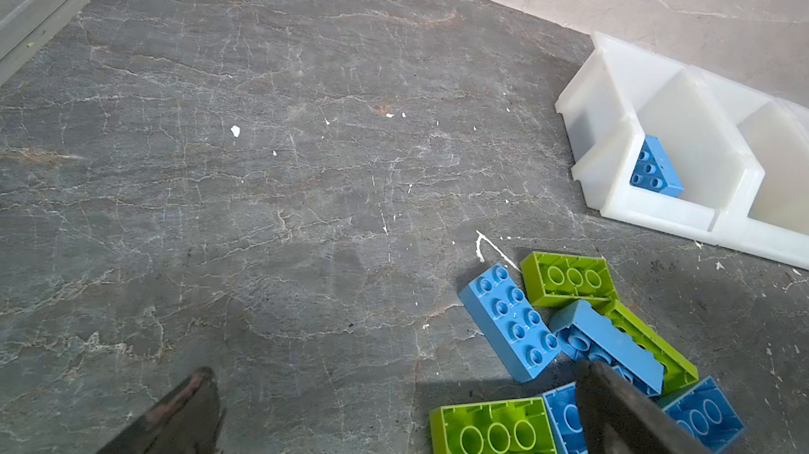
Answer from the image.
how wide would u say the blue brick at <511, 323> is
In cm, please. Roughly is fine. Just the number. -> 4
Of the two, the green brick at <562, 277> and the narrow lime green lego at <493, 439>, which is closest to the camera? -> narrow lime green lego
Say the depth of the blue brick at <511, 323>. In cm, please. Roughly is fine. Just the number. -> 24
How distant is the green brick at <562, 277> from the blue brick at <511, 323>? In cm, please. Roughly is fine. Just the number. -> 6
